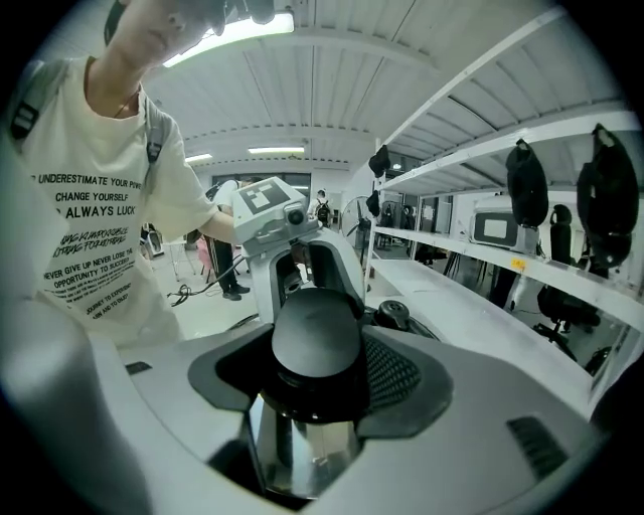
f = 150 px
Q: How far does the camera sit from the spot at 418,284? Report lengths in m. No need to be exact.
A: 1.0
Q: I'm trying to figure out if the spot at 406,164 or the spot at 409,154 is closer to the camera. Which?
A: spot at 409,154
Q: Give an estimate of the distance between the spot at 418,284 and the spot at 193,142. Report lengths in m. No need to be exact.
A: 4.8
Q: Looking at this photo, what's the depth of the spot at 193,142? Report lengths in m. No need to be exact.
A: 2.4
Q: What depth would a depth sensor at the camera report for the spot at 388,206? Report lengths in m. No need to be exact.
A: 4.6
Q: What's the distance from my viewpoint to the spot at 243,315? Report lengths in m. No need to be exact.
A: 1.6
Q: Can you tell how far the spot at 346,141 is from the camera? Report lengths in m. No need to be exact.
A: 3.0
